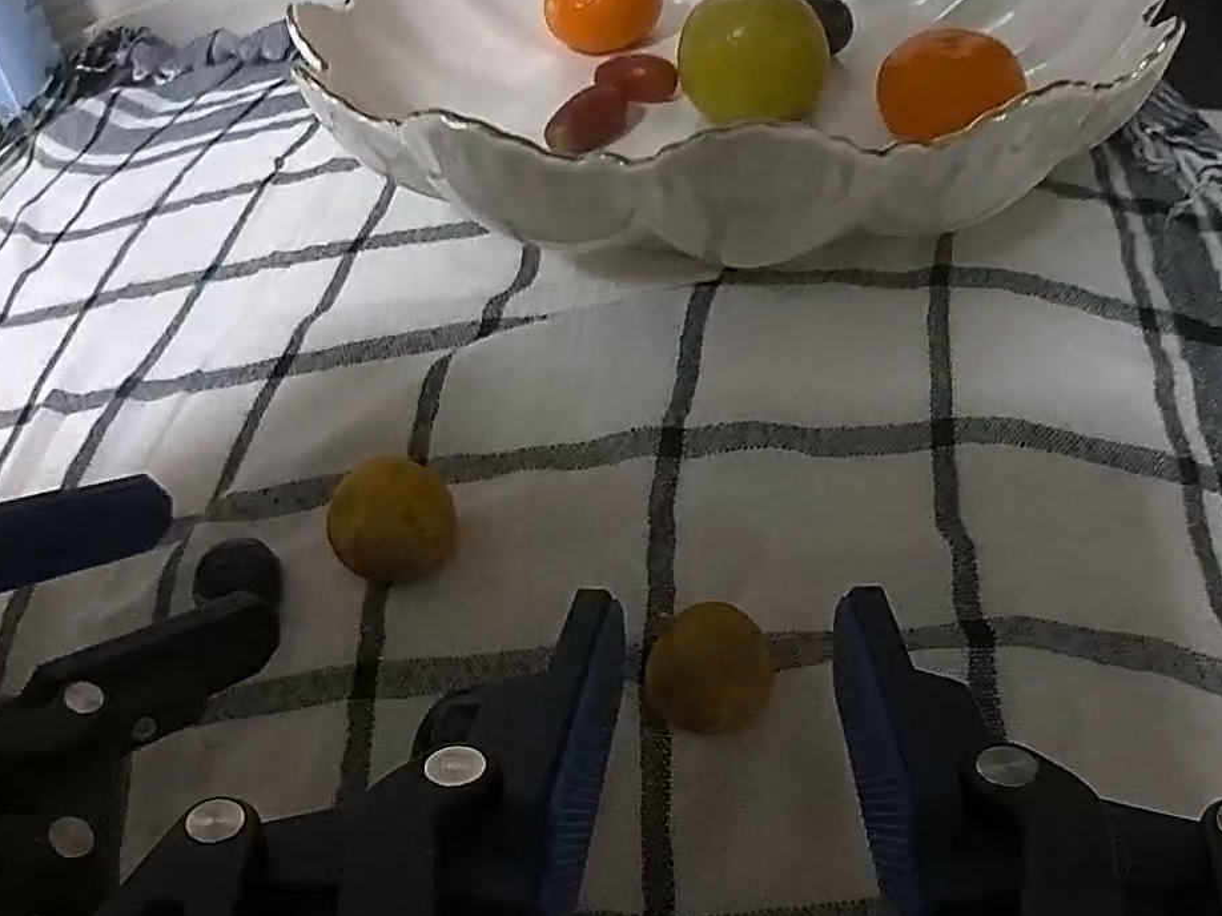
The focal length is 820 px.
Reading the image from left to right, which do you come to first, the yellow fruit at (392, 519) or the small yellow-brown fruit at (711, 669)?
The yellow fruit.
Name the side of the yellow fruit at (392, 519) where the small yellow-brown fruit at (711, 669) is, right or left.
Right.
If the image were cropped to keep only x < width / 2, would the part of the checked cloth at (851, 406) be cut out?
Yes.
